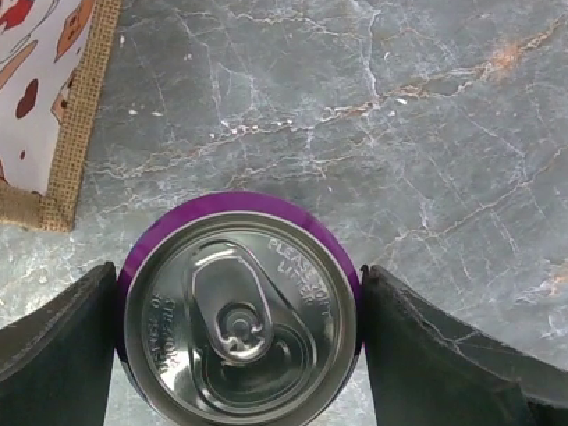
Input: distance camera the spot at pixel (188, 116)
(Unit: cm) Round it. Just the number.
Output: 24
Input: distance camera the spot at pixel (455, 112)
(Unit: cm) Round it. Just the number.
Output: 25
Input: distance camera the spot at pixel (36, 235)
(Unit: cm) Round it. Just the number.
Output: 23
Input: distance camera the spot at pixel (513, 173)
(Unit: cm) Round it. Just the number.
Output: 25
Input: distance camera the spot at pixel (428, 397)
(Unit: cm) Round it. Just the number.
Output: 9
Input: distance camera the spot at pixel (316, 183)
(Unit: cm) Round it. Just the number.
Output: 24
